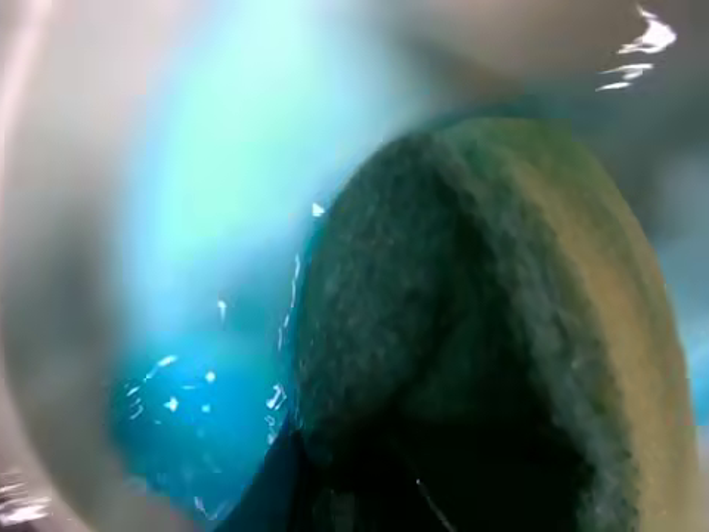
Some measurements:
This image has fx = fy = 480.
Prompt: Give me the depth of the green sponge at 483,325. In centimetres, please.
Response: 7.8 cm

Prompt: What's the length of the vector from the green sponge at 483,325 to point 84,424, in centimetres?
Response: 7.6 cm

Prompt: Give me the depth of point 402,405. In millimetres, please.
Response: 79 mm

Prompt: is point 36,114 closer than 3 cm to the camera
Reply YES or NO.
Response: NO

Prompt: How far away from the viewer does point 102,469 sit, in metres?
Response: 0.096 m

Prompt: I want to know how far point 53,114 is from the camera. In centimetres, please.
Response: 6.0 cm

